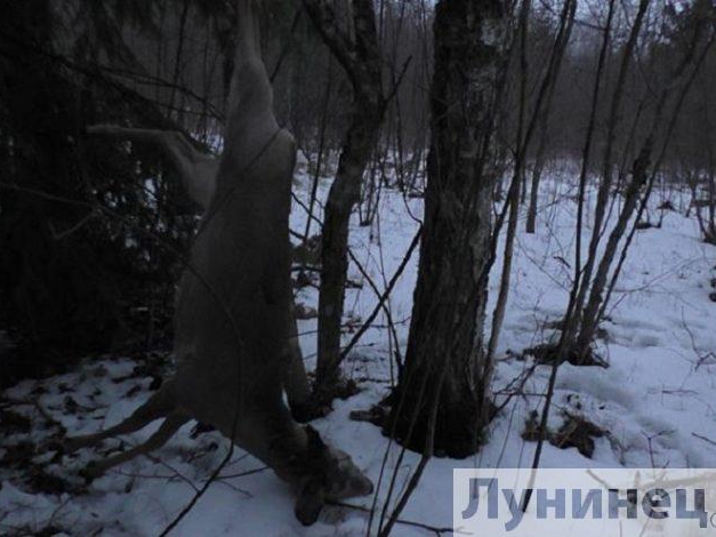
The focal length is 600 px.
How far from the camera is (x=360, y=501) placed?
8.65 ft

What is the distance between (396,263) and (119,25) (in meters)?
5.19

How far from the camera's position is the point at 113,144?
3812 millimetres

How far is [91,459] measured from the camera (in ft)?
9.73

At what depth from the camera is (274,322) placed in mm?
2232

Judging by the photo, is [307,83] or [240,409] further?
[307,83]

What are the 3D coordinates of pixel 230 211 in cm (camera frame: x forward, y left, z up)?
(215, 46, 20)

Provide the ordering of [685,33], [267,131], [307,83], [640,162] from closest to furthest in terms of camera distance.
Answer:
1. [267,131]
2. [640,162]
3. [685,33]
4. [307,83]

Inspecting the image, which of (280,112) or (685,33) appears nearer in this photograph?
(685,33)

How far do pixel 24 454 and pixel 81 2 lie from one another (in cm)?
277

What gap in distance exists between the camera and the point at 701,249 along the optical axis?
11384mm

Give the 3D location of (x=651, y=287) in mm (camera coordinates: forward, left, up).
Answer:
(8254, -4015, -258)

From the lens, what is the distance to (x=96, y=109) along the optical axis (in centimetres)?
365

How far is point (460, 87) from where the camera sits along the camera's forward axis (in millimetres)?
2769

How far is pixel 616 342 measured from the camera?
18.4ft

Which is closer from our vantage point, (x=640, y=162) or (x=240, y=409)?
(x=240, y=409)

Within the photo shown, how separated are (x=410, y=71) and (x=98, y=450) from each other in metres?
8.71

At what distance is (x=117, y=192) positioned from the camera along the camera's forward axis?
389 centimetres

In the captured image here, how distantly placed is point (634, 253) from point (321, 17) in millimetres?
9128

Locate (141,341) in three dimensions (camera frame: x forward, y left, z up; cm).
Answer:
(433, 158, -53)

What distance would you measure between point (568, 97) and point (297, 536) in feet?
42.9

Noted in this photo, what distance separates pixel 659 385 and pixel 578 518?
215cm

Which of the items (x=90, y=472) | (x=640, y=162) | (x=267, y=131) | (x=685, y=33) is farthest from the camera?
(x=685, y=33)
